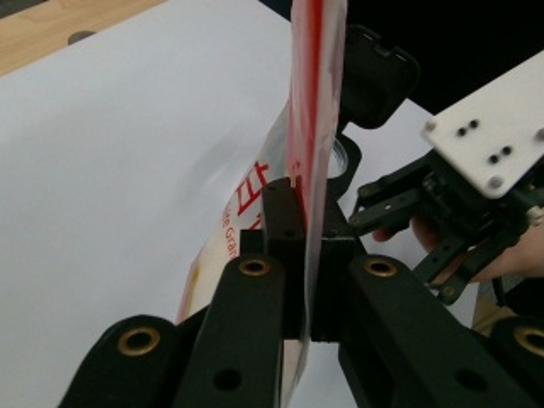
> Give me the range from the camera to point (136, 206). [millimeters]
312 millimeters
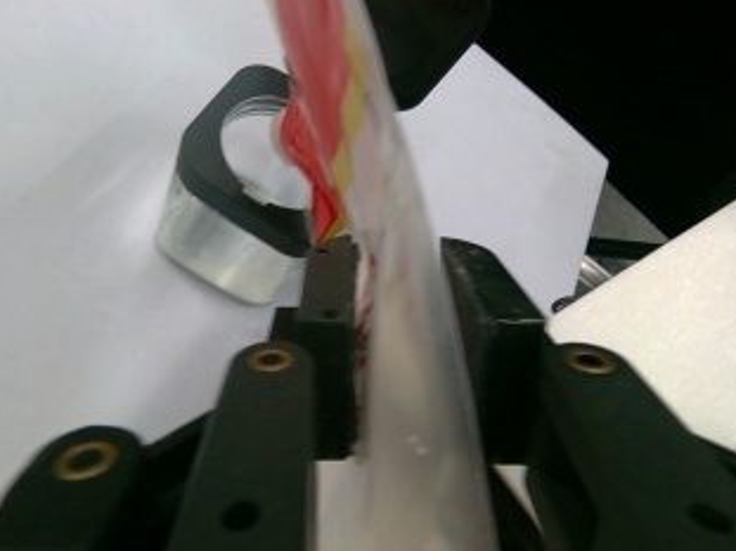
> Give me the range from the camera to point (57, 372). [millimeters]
215 millimeters
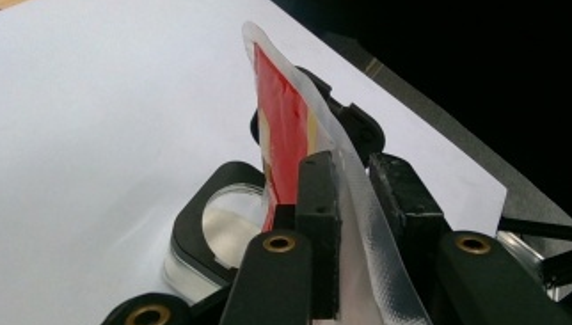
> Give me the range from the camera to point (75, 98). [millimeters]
329 millimeters
